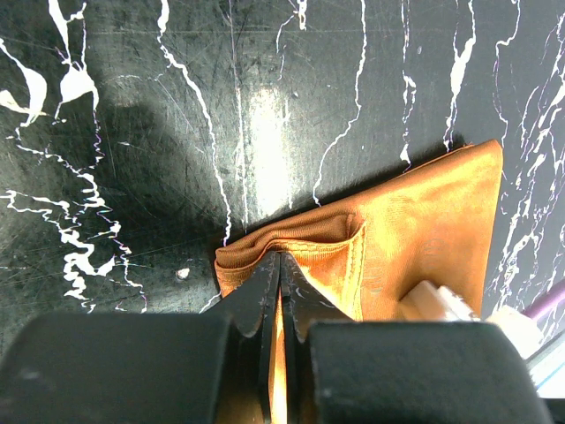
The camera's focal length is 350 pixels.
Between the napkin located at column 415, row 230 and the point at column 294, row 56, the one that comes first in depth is the point at column 294, row 56.
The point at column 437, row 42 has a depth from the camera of 0.162 meters.
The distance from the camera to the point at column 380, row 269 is 0.186 meters.
